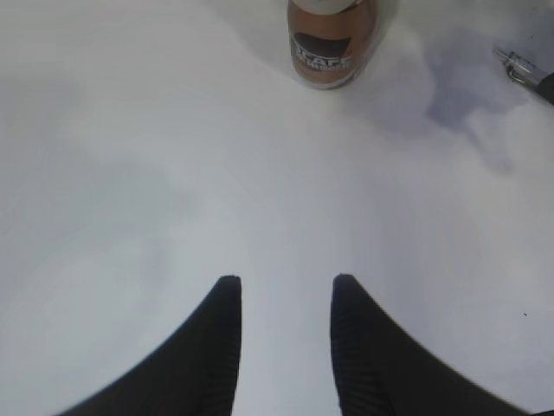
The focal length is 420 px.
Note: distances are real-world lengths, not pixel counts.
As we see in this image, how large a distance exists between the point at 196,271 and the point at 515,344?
0.806 feet

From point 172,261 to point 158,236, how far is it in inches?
0.92

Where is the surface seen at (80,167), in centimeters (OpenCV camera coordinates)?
(-16.3, -2.2, 35.5)

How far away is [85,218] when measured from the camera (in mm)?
351

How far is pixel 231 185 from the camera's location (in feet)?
1.126

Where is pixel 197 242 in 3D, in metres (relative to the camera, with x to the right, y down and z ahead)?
(-0.064, 0.039, 0.342)

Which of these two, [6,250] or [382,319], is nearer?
[382,319]

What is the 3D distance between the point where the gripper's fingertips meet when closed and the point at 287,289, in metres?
0.217

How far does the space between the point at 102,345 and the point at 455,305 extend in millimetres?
276

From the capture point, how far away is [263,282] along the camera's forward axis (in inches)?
13.18

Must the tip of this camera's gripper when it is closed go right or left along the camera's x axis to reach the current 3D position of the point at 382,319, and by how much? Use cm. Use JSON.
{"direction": "right", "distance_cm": 2.0}

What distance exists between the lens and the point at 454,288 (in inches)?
12.68

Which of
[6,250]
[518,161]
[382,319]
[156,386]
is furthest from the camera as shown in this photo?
[6,250]

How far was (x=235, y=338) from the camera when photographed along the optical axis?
10.6 cm

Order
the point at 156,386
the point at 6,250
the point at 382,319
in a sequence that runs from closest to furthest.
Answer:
1. the point at 156,386
2. the point at 382,319
3. the point at 6,250

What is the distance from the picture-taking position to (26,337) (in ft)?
1.141

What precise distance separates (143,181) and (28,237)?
10.6 cm

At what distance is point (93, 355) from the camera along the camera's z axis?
342 mm

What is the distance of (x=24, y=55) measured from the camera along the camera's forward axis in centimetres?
36.8

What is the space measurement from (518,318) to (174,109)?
1.019 ft

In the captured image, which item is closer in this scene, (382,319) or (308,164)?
(382,319)

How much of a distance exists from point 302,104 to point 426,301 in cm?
18.0

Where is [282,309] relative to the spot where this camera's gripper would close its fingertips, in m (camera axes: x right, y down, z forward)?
(0.002, 0.058, 0.211)

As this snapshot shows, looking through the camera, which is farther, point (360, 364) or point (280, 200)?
point (280, 200)

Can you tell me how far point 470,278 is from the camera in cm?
32.2

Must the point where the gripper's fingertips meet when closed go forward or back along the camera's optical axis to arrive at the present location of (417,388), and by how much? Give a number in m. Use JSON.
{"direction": "back", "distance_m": 0.053}

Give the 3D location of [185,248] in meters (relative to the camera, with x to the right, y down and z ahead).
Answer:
(-0.074, 0.044, 0.342)
